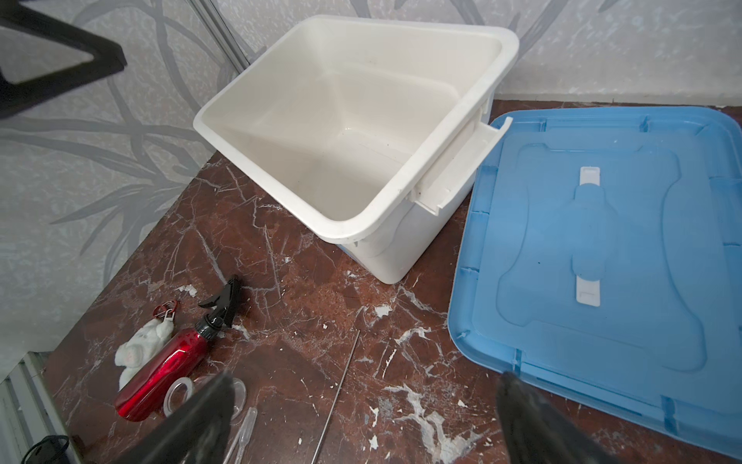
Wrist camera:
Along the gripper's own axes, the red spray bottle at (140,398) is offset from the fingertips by 277 millimetres left, 236 millimetres down and 149 millimetres forward.
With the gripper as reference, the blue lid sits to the right.
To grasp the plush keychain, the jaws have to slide left.
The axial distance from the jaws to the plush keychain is 212 millimetres.
